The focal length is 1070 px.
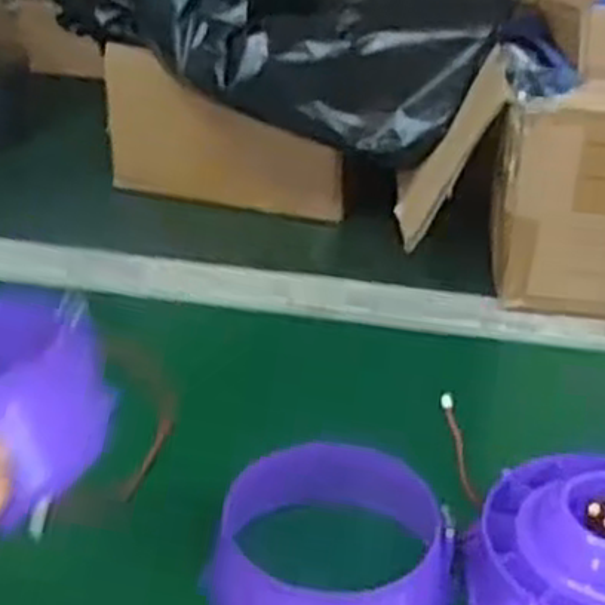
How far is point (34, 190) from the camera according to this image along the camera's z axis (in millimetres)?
1072

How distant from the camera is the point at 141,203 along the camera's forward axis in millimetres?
1046

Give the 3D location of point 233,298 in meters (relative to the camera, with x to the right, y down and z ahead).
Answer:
(-0.053, -0.003, 0.823)

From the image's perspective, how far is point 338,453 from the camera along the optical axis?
59.8cm

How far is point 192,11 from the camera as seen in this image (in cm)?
78.4

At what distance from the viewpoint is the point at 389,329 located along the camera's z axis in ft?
2.703

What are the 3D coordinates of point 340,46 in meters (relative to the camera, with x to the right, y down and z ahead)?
(0.028, -0.188, 0.774)

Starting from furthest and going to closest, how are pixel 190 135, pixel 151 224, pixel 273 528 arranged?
pixel 151 224 → pixel 190 135 → pixel 273 528

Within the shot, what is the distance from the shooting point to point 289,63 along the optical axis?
77.0 centimetres

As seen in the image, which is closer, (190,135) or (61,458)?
(61,458)

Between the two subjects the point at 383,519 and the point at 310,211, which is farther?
the point at 310,211

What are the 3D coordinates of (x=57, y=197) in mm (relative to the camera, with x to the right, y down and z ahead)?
(-247, -105, 1068)

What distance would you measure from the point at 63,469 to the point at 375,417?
428 millimetres

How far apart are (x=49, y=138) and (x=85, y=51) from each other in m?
0.096

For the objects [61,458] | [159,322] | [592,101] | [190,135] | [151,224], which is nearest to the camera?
[61,458]

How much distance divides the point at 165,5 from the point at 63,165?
32.4 cm

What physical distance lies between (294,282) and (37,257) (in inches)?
8.29

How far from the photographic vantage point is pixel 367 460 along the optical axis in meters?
0.602

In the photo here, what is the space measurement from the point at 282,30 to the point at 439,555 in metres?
0.414

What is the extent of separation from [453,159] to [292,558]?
0.325 meters

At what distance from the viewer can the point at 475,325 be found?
2.669 ft

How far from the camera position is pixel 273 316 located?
32.37 inches

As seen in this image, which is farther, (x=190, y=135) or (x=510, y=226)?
(x=190, y=135)
